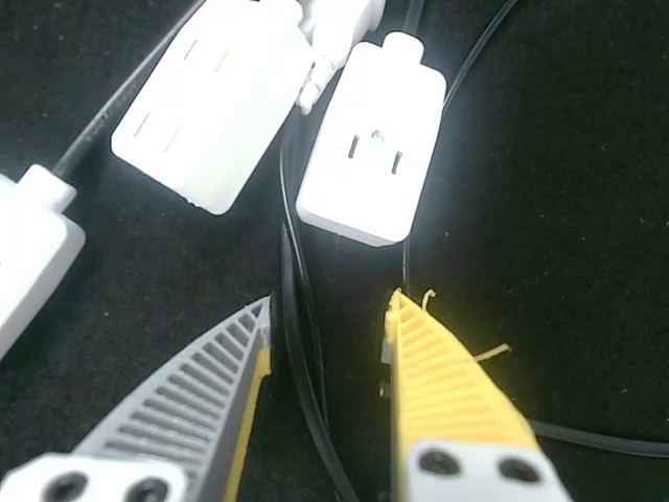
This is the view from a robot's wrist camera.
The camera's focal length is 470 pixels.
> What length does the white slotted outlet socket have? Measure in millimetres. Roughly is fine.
59 mm
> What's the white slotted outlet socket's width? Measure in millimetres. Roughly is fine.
31 mm
